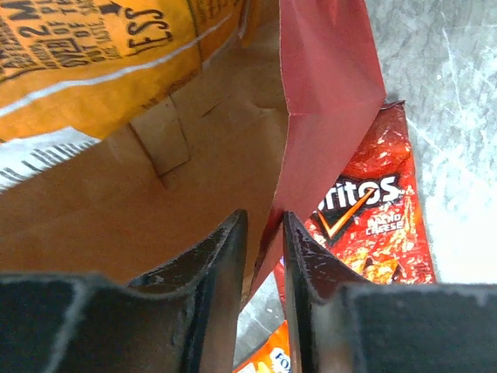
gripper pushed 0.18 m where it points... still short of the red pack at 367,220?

no

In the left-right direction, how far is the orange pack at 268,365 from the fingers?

left 1.2 cm

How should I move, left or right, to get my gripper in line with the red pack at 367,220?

right

